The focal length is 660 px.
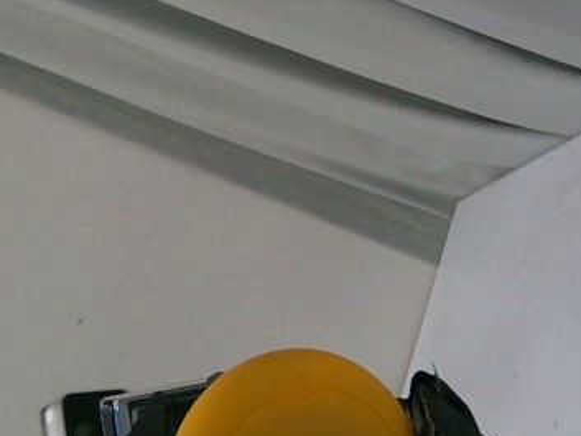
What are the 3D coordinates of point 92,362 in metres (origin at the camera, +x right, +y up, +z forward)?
(-0.248, -0.183, 0.795)

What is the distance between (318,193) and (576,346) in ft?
1.316

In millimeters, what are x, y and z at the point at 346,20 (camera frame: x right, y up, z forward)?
(45, 166, 571)

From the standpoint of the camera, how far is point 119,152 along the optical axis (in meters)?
0.832

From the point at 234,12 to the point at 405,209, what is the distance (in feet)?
1.368

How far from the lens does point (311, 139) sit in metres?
0.822

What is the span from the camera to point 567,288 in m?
0.612

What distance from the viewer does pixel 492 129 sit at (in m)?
0.703

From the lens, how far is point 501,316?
2.303ft

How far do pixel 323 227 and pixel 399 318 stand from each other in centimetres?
15.7

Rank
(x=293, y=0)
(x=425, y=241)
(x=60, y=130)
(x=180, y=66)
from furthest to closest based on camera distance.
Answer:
(x=425, y=241) → (x=60, y=130) → (x=180, y=66) → (x=293, y=0)

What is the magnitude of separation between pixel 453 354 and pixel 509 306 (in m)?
0.110

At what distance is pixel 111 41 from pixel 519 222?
479mm

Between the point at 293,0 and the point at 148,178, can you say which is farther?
the point at 148,178

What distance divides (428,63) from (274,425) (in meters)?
0.563

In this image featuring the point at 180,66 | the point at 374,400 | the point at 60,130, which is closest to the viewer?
the point at 374,400

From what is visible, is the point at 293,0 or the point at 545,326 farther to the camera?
the point at 545,326

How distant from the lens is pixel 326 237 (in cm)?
88.3

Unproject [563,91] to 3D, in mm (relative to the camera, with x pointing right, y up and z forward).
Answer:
(238, 111, 614)

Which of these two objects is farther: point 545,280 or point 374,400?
point 545,280

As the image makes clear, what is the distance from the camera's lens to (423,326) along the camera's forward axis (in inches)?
34.92

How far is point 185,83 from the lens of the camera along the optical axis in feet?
2.448

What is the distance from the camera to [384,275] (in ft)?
2.931
